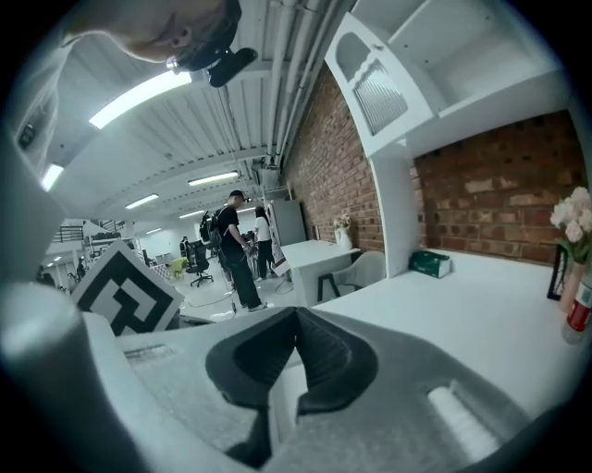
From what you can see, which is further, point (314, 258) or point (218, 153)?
point (218, 153)

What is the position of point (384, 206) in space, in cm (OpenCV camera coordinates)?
(34.2, -13.2, 50.5)

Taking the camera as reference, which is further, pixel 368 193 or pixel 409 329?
pixel 368 193

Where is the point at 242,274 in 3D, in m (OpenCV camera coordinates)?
(-0.740, 0.469, 1.729)

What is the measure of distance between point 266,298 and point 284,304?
0.401 meters

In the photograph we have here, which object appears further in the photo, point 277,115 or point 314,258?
point 277,115

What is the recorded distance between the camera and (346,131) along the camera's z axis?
3.089ft

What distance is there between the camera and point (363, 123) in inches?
16.73

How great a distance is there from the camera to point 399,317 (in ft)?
1.062

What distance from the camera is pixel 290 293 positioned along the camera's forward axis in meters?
2.132

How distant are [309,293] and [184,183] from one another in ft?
14.459

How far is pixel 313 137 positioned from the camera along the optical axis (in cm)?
149.6

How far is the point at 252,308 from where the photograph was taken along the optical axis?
1.820 metres

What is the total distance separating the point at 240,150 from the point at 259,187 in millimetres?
1737

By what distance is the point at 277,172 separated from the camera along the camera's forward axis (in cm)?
352.4

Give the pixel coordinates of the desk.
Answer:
(480,314)

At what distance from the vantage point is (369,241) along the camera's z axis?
3.496 feet

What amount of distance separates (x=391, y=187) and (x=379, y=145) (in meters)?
0.191
